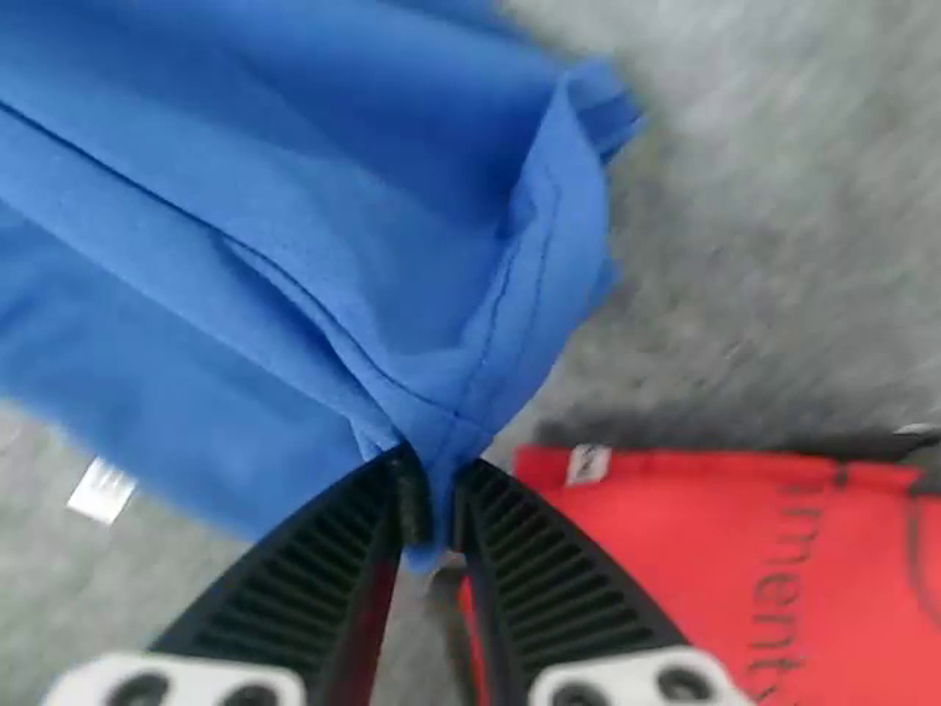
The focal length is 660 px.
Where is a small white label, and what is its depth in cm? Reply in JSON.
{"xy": [102, 490], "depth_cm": 21.1}
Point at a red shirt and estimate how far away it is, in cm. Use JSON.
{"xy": [735, 546], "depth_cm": 18.1}
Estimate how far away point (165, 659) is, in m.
0.072
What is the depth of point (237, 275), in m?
0.160
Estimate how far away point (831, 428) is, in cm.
22.7
